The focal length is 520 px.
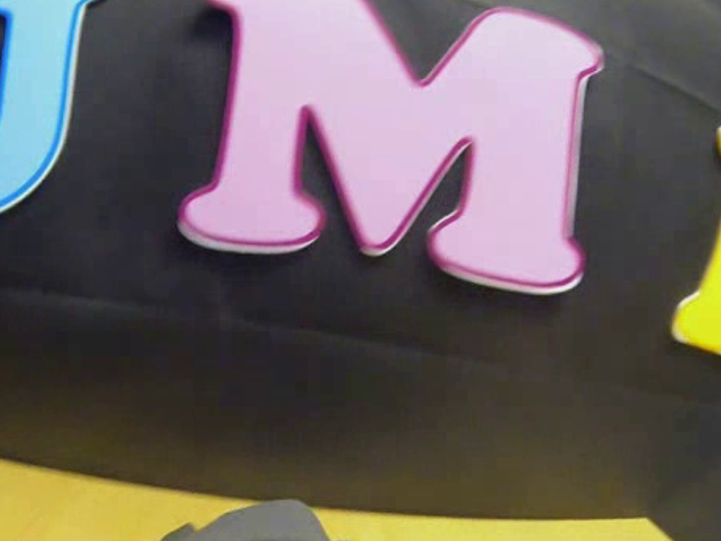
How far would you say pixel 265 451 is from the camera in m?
0.48

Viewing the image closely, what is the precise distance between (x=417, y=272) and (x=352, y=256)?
0.194 feet

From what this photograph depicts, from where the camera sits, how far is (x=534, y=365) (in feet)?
1.60

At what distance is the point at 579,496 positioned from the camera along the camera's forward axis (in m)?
0.56

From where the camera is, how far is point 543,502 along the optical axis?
1.832ft

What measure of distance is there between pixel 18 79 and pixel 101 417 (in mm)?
389

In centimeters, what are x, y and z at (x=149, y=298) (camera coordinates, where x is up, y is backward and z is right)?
(-2.4, -41.6, -18.3)

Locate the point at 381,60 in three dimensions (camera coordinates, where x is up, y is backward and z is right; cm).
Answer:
(20.4, -40.3, 2.9)

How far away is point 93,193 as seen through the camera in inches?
15.16

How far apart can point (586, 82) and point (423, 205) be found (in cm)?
23.0

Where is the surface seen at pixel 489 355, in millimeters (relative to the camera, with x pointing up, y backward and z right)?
(-87, -480, 128)

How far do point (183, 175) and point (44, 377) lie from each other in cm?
26.8

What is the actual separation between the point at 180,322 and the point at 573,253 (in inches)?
14.67

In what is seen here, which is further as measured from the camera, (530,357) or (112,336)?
(530,357)

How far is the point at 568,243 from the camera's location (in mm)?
455

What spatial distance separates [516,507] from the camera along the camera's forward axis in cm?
55.5

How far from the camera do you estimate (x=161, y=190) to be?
1.299ft

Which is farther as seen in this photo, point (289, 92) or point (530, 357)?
point (530, 357)

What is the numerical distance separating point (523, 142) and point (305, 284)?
0.809ft

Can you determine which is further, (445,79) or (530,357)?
(530,357)

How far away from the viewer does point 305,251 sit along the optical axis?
0.43 m
